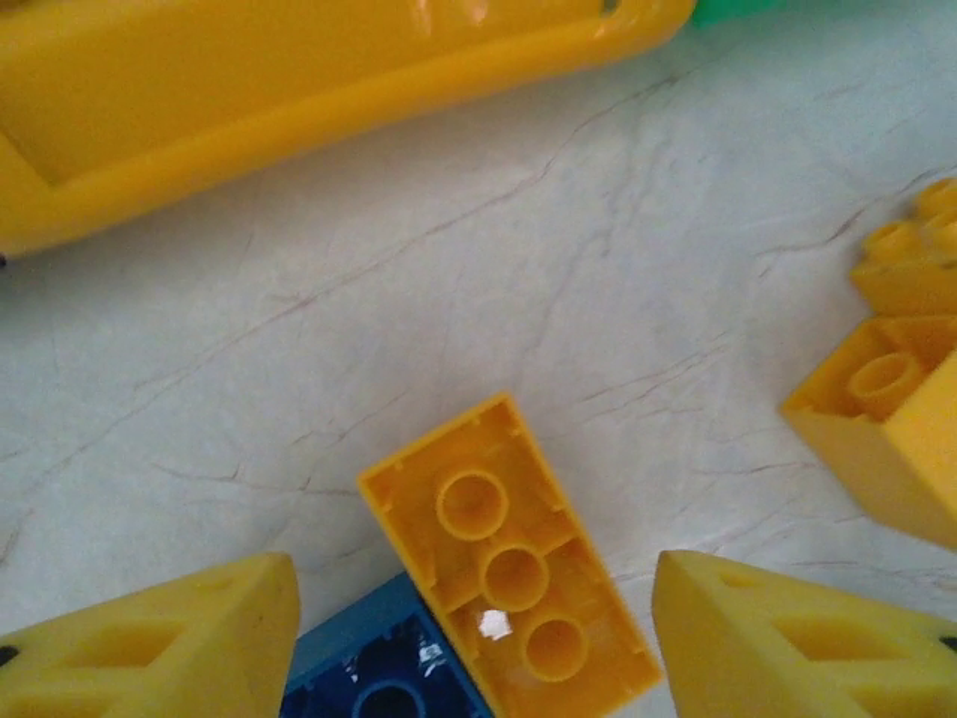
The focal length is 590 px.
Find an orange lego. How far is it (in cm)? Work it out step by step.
Position in the image: (480, 522)
Edges: (438, 618), (585, 535)
Apparent span = sqrt((585 - 438)**2 + (618 - 535)**2) = 169 px
Real span ~ 3.0 cm
Depth = focal length * real span / apparent span = 590 * 3.0 / 169 = 10.5 cm
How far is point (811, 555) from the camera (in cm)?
13.9
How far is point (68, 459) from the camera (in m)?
0.119
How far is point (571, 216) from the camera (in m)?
0.130
